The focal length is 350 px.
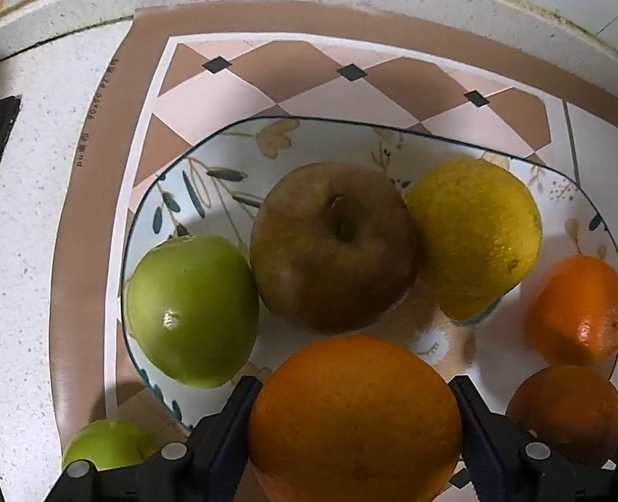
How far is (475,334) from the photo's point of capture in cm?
16.7

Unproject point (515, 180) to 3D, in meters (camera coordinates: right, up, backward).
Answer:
(0.080, 0.030, -0.120)

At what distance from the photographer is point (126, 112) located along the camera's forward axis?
0.19 meters

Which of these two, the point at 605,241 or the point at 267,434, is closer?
the point at 267,434

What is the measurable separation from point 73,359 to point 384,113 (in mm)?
231

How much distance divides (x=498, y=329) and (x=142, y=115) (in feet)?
0.79

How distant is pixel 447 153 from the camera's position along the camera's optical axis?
163 millimetres

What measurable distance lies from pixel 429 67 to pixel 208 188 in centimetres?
15.8

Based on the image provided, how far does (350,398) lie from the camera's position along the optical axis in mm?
88

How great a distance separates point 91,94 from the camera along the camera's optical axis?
0.626 feet

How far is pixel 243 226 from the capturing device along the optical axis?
0.17 m

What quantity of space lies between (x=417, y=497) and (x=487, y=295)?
8.2 cm

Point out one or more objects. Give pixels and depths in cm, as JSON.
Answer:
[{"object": "small orange", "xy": [580, 309], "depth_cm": 12.6}, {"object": "yellow lemon", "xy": [474, 235], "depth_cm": 11.7}, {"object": "green apple", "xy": [192, 309], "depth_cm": 11.5}, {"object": "brown apple", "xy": [334, 244], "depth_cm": 11.5}, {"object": "floral plate", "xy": [294, 135], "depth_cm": 16.3}]

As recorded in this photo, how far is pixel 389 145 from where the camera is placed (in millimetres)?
164

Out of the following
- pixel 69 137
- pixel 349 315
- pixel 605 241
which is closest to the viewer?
pixel 349 315

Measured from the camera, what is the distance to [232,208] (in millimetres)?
171

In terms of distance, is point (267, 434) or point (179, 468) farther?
point (267, 434)

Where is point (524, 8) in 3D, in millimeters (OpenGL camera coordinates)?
(140, 176, -166)
